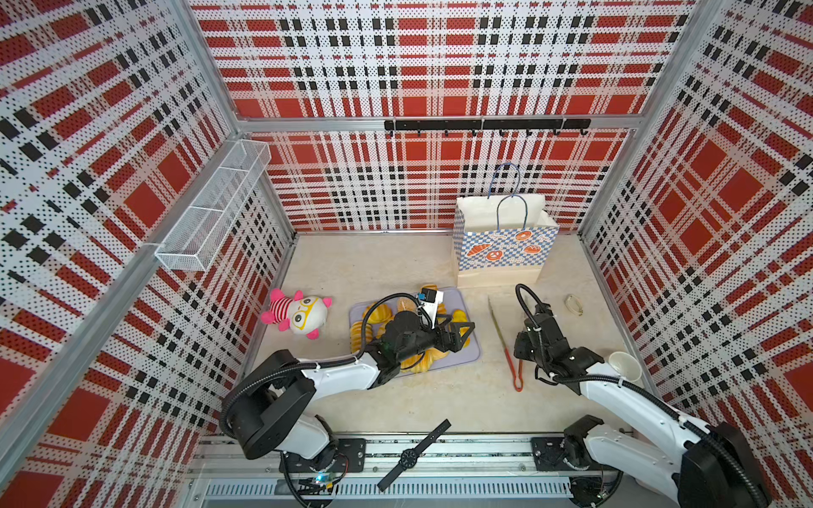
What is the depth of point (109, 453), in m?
0.555
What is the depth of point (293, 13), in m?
0.722
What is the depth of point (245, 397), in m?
0.454
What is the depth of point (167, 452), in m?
0.675
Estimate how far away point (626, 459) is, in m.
0.546
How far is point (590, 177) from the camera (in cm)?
108.4
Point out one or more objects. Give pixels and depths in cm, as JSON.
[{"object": "aluminium base rail", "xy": [452, 467], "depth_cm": 74.0}, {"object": "pink striped plush toy", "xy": [300, 313], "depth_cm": 91.7}, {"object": "white wire mesh basket", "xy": [192, 244], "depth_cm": 69.2}, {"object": "black hook rail", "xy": [445, 125], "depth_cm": 89.9}, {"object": "blue checkered paper bag", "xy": [502, 236], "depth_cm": 88.8}, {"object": "black wristwatch", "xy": [409, 458], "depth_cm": 74.1}]
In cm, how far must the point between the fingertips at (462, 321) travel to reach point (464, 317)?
17.6
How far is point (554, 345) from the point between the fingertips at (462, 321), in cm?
23.2
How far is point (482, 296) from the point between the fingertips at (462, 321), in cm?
24.3
